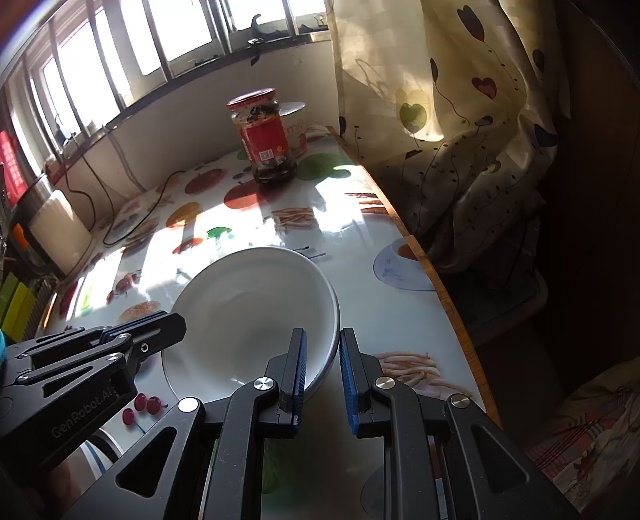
Q: What's the depth of the point at 169,309 in this frame? Report lengths in centimetres. Answer in a sentence.
A: I'd say 22.5 cm.
Q: What's the depth of the point at 416,336 in this frame? Report lengths in centimetres. Answer in a sentence.
A: I'd say 16.1 cm.
Q: What's the depth of the point at 132,197 in this frame? Report lengths in centimetres. Answer in a sentence.
A: I'd say 49.6 cm.
